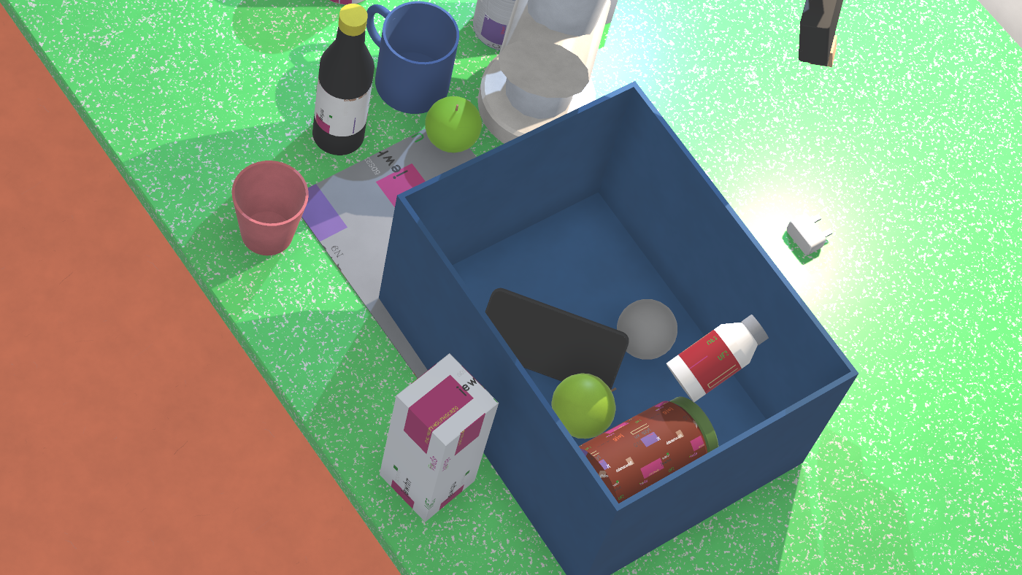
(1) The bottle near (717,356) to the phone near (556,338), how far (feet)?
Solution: About 0.7ft.
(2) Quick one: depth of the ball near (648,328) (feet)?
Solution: Roughly 7.6ft.
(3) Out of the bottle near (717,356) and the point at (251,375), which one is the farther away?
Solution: I'd go with the point at (251,375).
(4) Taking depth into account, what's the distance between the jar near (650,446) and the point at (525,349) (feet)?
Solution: Best guess: 0.8ft.
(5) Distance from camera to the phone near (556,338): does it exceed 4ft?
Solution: Yep.
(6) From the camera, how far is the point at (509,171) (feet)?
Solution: Roughly 7.5ft.
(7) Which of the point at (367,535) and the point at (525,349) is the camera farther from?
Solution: The point at (367,535), it's more distant.
